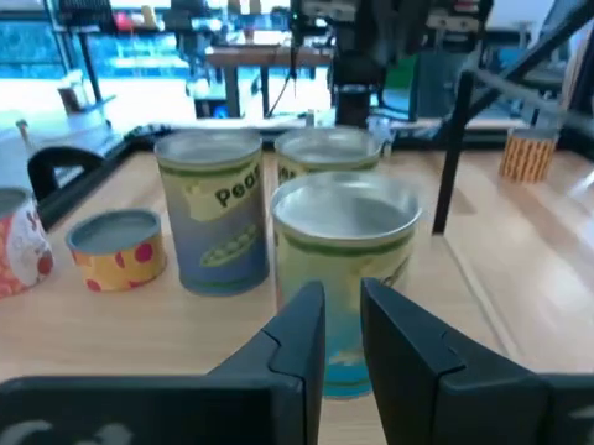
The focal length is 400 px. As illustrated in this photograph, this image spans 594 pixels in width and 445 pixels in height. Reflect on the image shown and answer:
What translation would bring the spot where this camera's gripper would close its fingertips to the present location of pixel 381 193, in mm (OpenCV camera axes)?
(28, -34, 78)

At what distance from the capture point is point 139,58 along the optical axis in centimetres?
360.0

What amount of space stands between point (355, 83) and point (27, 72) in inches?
165.60

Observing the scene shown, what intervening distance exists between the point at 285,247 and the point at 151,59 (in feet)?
12.968

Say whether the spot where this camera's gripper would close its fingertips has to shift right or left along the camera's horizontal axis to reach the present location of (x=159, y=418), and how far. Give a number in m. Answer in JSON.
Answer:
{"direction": "left", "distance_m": 0.025}

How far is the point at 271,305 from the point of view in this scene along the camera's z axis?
0.265m

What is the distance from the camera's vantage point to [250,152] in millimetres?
245

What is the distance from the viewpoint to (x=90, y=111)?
3.487 meters

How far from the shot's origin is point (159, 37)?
3.508 meters

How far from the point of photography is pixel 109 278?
27.7 cm

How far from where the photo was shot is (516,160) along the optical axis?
0.548m

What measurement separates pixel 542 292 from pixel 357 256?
0.888ft

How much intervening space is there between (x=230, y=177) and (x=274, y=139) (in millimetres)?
441

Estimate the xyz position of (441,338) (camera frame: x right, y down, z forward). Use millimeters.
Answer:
(25, 20, 70)

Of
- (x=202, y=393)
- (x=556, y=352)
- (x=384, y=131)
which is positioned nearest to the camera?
(x=202, y=393)

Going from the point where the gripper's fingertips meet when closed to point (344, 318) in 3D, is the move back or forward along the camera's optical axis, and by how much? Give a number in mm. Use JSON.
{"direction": "forward", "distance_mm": 63}

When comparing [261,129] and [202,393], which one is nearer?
[202,393]

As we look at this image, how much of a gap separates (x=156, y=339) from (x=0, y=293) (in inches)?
4.89

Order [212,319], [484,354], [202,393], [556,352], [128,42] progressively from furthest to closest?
[128,42], [556,352], [212,319], [484,354], [202,393]

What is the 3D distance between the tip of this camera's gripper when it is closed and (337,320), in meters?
0.068

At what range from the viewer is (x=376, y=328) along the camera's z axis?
88mm

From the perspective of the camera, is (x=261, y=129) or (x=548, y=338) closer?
(x=548, y=338)

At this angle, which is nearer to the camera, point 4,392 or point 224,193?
point 4,392

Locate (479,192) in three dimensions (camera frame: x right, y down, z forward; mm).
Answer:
(238, -39, 517)

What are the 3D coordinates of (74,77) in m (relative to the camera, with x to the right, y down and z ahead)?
(-1.846, -1.208, 3.352)

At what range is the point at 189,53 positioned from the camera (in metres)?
3.472

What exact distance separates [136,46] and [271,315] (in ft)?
12.867
